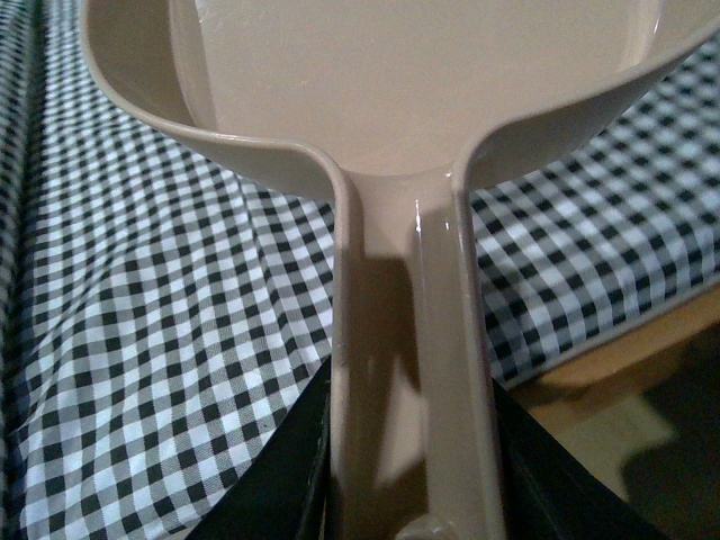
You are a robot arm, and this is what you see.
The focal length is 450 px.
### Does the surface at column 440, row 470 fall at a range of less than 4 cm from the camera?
no

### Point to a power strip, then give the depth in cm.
I can't answer that: there isn't a power strip in the photo.

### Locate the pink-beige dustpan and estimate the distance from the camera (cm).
column 428, row 79, 17.5 cm

